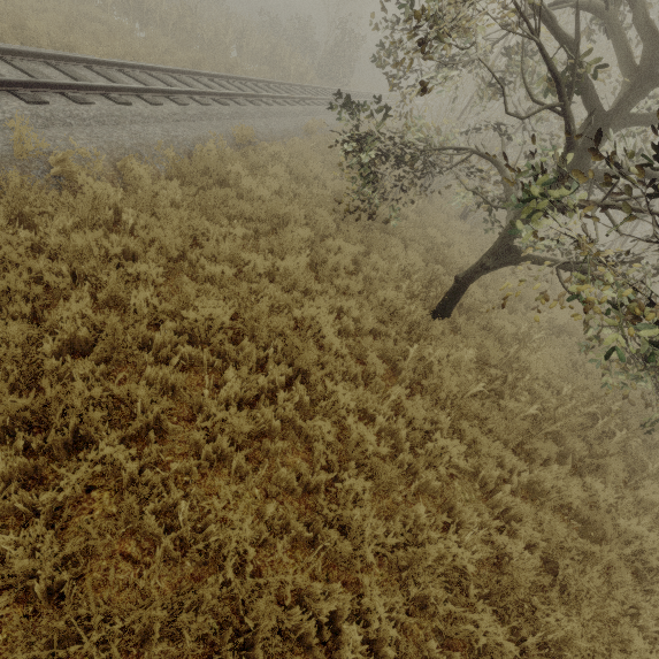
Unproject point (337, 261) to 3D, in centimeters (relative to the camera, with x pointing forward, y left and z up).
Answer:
(787, -17, 143)

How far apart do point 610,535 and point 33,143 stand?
34.4 ft

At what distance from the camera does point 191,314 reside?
454 cm

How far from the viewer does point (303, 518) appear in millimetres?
3876

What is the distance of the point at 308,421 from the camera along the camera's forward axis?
14.5ft

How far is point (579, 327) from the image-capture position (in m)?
10.7

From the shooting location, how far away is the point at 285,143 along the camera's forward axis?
1309cm

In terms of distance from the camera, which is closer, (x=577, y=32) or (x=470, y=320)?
(x=577, y=32)

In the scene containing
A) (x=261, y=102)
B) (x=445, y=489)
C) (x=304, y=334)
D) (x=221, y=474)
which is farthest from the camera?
(x=261, y=102)

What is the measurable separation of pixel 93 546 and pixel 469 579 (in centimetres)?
367

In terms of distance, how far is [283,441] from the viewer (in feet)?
14.7

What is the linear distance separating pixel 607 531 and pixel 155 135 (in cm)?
1105

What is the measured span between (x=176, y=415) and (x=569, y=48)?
7058mm

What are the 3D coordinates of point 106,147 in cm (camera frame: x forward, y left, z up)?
(725, 432, 351)

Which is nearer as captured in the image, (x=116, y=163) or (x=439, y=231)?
(x=116, y=163)

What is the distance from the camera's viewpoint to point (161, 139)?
26.9 feet

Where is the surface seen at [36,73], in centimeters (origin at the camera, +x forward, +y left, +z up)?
(794, 619, 540)

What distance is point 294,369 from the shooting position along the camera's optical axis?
5190mm

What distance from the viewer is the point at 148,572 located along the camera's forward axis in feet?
9.96

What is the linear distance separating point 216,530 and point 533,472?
466cm

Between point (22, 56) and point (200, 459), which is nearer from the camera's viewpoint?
point (200, 459)

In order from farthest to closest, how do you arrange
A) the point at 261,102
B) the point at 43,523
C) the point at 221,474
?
the point at 261,102 → the point at 221,474 → the point at 43,523

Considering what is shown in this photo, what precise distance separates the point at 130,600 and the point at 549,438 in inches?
242
